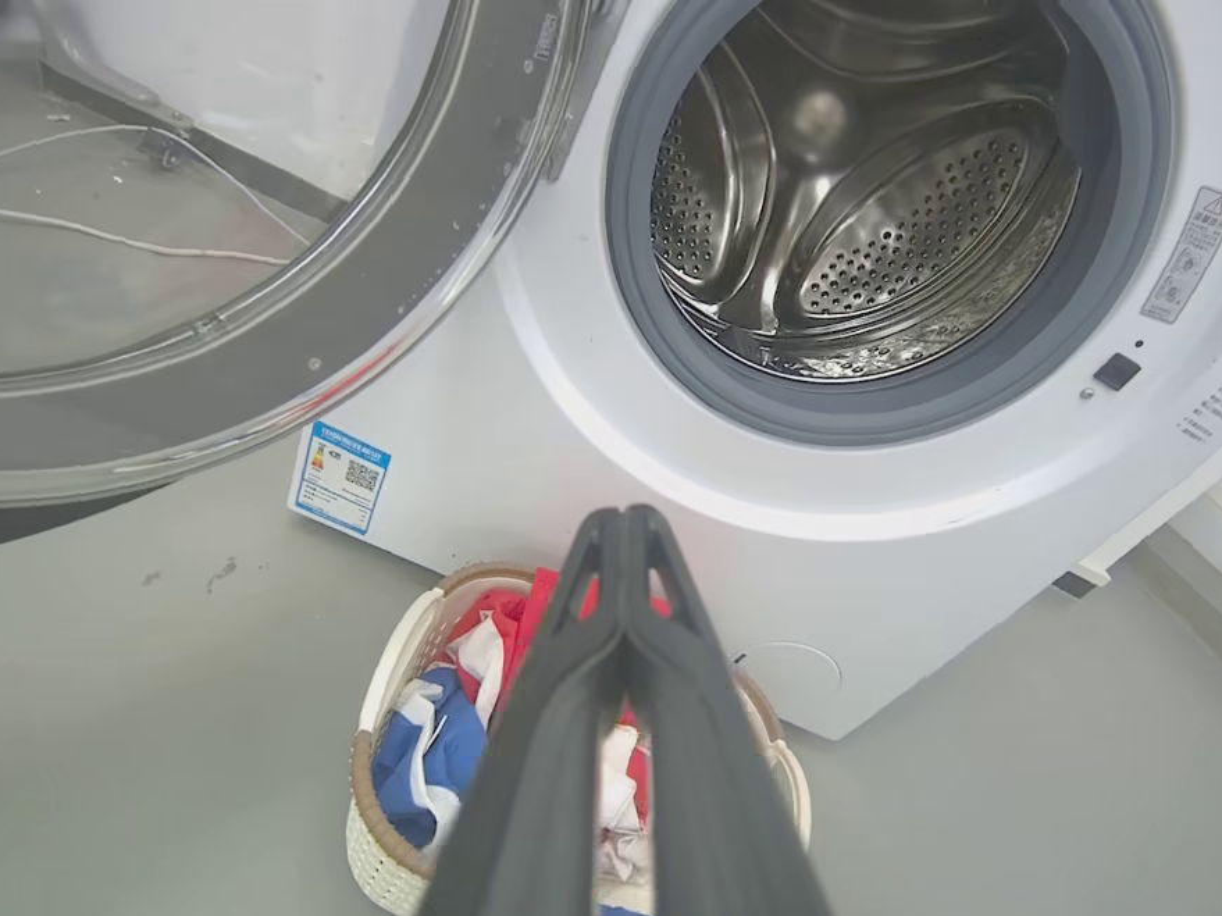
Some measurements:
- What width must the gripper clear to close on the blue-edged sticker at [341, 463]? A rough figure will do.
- Around 0.07 metres.
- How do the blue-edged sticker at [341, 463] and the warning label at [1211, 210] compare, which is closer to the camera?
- The warning label.
